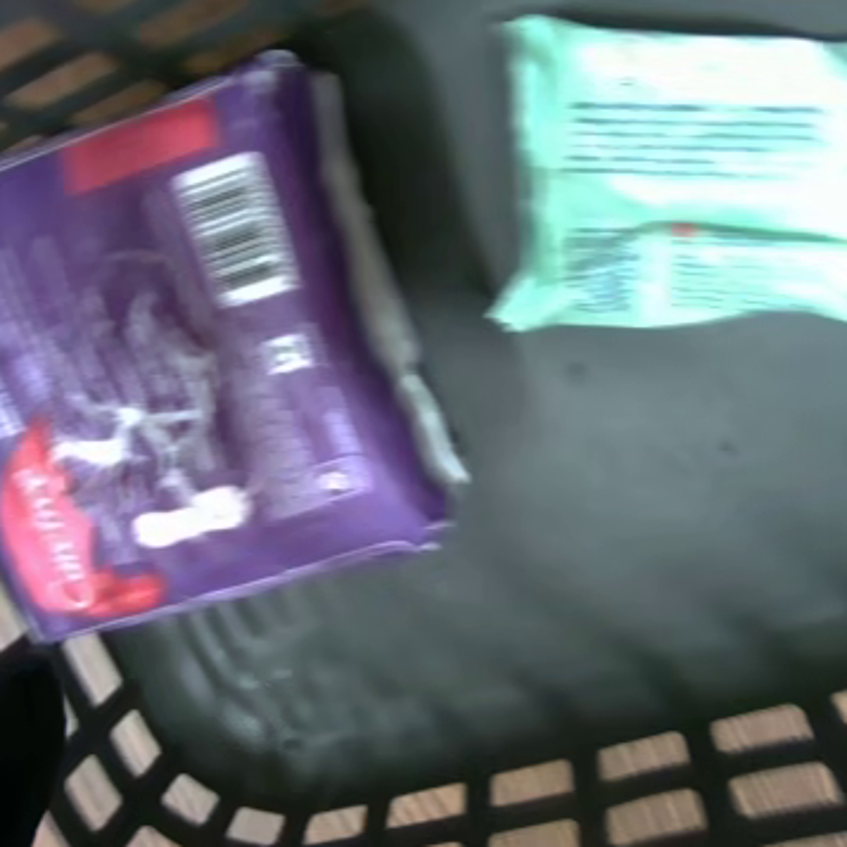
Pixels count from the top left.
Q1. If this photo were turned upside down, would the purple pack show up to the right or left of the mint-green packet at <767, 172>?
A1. right

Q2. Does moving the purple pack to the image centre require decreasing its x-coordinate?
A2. no

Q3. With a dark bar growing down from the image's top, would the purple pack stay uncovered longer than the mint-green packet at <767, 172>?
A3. yes

